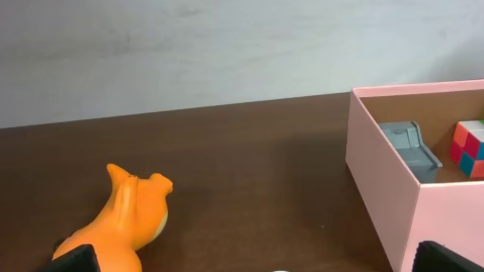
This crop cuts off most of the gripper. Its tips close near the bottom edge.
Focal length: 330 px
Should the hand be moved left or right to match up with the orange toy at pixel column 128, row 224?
left
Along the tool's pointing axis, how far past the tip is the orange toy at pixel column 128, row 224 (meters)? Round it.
0.15
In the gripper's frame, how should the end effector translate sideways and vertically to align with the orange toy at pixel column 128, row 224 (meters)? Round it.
0.11 to the left / 0.11 down
